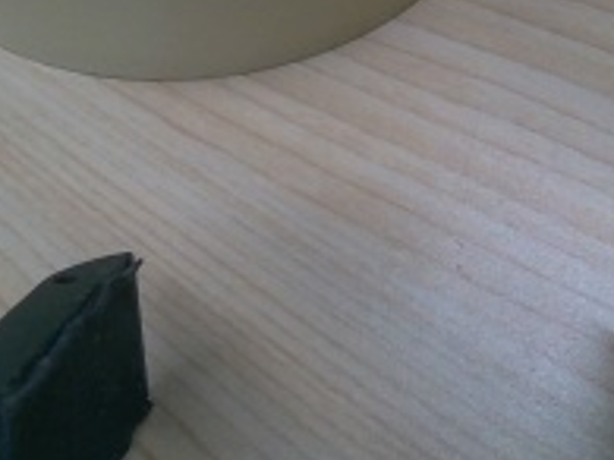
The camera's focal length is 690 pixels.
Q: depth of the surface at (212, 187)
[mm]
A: 122 mm or so.
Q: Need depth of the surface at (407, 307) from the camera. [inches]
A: 4.3 in, roughly.
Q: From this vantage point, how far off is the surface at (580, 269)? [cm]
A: 11.0 cm, roughly.
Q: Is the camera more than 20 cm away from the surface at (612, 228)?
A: no
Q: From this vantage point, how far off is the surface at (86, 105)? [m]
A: It's roughly 0.132 m from the lens.
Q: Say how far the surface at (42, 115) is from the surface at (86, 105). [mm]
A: I get 8 mm.
